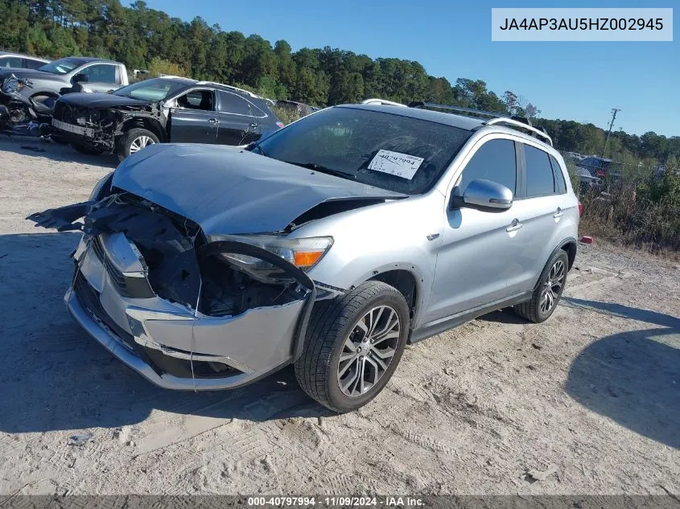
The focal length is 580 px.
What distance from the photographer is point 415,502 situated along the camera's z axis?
2883 mm

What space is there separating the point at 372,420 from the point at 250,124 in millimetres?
8648

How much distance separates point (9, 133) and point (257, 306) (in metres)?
10.8

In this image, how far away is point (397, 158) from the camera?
163 inches

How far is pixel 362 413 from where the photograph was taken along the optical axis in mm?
3582

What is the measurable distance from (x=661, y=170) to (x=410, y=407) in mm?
12336

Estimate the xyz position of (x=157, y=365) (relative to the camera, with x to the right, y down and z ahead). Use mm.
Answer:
(-955, 580, 3021)

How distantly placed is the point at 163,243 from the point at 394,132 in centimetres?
204

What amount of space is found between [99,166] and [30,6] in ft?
215

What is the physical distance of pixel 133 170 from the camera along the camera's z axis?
12.3ft

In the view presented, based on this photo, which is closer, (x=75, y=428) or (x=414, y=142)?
(x=75, y=428)

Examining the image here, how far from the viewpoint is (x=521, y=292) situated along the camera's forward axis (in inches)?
201

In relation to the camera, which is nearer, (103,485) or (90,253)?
(103,485)

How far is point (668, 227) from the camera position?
12.3 metres

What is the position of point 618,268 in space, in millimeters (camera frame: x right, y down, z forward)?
(4429, 230, 9195)

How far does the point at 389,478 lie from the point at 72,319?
2530mm

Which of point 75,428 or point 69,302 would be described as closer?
point 75,428

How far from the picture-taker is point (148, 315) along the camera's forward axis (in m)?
2.91

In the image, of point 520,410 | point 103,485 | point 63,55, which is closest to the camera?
point 103,485

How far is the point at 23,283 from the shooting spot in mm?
4582

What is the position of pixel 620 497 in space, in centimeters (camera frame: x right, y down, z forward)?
(155, 135, 320)

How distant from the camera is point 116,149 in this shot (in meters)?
9.71

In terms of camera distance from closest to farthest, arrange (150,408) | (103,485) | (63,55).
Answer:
(103,485)
(150,408)
(63,55)
